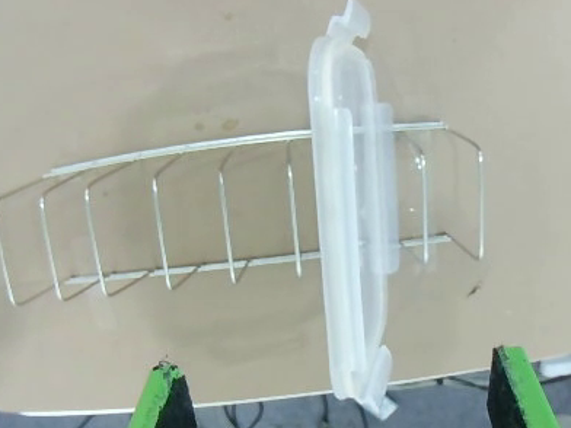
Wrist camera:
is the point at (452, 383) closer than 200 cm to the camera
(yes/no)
yes

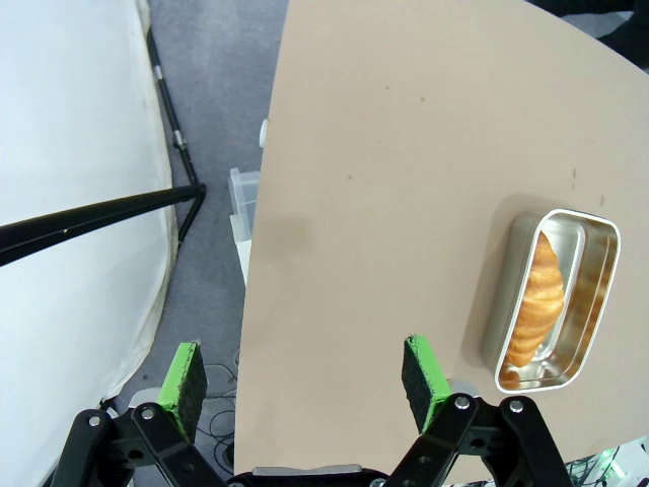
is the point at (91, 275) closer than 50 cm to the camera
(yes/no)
no

